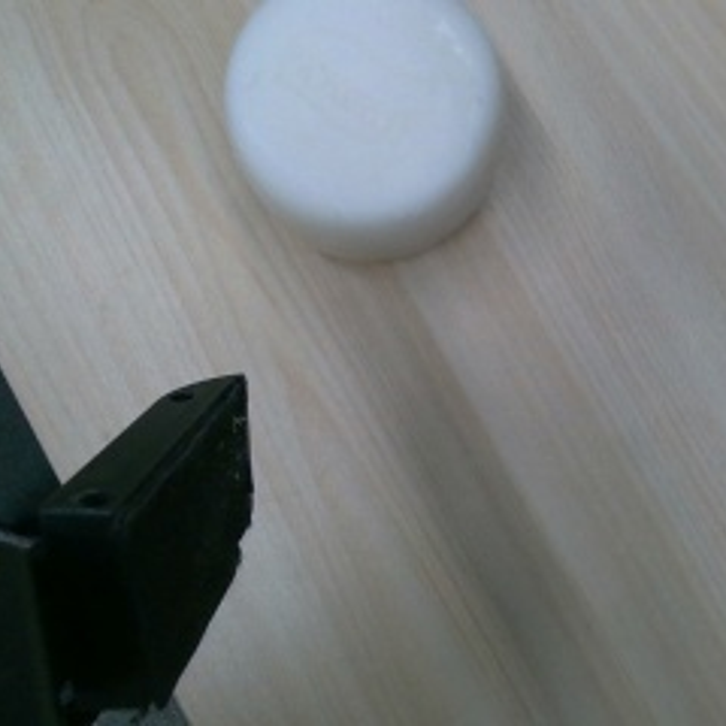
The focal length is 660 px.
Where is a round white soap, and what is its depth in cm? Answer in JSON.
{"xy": [364, 98], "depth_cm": 14.8}
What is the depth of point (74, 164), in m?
0.18
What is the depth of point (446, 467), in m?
0.18
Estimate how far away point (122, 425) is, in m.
0.18
